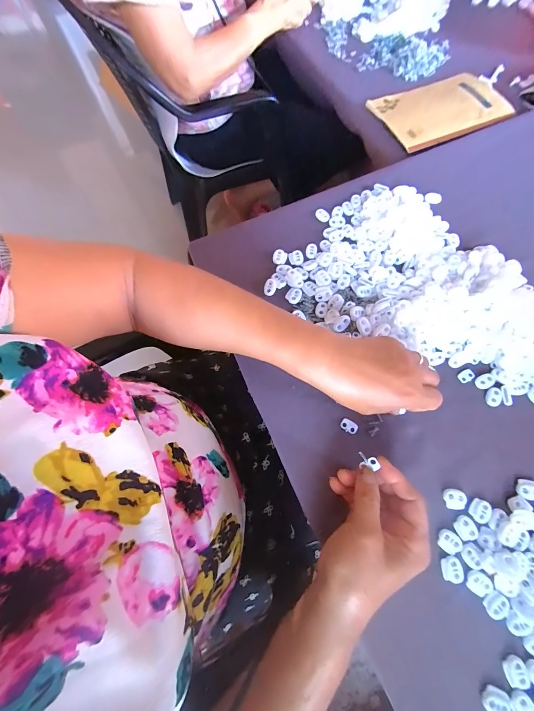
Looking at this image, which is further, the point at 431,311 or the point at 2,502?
the point at 431,311

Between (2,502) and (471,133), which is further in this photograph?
(471,133)

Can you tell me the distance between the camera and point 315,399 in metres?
0.34

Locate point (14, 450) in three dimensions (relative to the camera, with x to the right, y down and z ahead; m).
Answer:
(-0.140, 0.053, 0.159)

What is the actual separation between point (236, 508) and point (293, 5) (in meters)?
0.90

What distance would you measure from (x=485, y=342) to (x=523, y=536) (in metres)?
0.20

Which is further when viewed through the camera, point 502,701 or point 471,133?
point 471,133

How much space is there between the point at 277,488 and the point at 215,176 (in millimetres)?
776

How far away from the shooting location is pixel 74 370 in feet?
0.63

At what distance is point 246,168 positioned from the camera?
30.64 inches

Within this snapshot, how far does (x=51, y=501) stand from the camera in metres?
0.17

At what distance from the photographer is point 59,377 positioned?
0.18 meters

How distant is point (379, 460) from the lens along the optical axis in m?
0.27

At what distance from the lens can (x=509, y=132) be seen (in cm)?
47.2

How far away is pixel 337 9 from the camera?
2.085ft

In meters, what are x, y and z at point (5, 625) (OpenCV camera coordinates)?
(-0.126, 0.131, 0.139)

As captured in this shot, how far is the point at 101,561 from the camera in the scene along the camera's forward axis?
0.561ft

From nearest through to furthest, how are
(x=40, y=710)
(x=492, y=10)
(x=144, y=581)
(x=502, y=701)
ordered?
(x=40, y=710)
(x=144, y=581)
(x=502, y=701)
(x=492, y=10)

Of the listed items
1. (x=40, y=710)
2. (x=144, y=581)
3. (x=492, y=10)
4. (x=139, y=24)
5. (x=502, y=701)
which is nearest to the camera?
(x=40, y=710)

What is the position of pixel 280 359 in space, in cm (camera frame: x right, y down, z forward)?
(1.3, 0.4, 27.7)

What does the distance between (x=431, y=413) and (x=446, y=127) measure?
492 millimetres

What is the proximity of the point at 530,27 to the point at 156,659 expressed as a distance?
1.15 m

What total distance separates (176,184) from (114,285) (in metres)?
0.73
